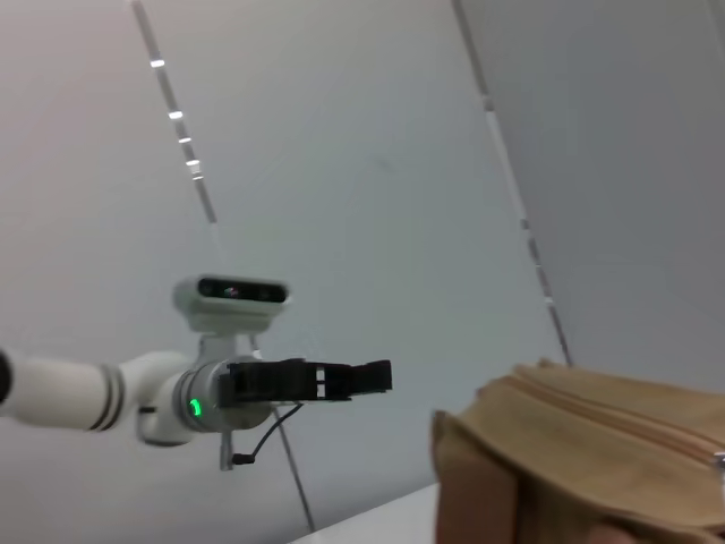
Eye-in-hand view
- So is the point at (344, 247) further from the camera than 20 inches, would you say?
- yes
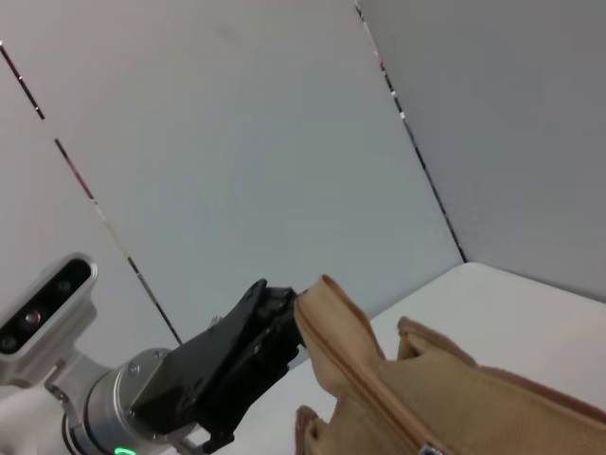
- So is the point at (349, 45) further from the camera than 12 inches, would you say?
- yes
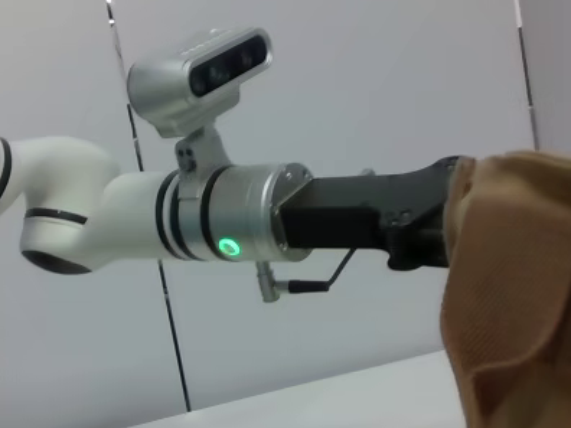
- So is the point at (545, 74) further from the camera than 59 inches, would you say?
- no
